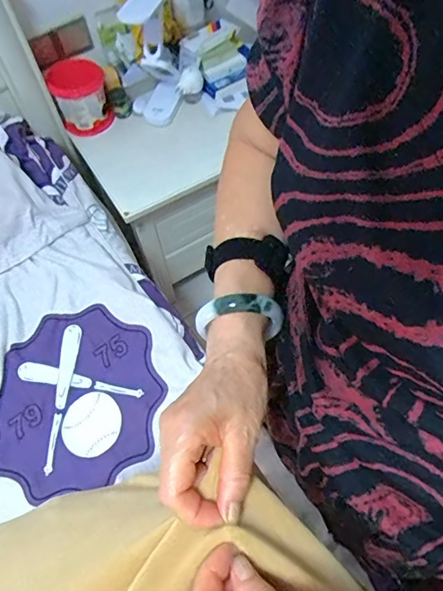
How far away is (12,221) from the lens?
979 millimetres

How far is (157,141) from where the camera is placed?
1.216 m

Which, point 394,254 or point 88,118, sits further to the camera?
point 88,118

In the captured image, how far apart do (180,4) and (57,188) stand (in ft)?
1.959

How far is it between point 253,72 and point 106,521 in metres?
0.361

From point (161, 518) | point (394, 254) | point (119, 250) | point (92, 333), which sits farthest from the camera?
point (119, 250)

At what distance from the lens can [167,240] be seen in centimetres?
126.6

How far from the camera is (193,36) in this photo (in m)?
1.265

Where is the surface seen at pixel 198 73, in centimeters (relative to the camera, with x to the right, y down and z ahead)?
(-5.9, -58.4, 123.2)

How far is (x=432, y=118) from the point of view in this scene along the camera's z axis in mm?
196

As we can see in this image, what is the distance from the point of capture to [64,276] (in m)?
0.946

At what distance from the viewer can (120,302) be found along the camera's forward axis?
919 millimetres

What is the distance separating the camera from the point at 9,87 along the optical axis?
110.1 centimetres

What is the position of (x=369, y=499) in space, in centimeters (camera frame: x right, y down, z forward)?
(10.4, 14.4, 32.5)

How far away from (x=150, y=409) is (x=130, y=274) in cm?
29.2

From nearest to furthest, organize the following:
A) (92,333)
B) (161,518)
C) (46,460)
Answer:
(161,518), (46,460), (92,333)

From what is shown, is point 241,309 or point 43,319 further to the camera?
point 43,319

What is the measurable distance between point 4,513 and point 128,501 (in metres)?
0.502

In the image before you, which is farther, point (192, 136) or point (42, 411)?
point (192, 136)

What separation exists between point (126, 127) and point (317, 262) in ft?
3.615

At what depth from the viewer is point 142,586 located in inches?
10.74

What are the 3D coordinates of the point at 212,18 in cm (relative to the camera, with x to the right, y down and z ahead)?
(-2.3, -74.4, 126.3)

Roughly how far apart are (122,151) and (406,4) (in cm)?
109.6
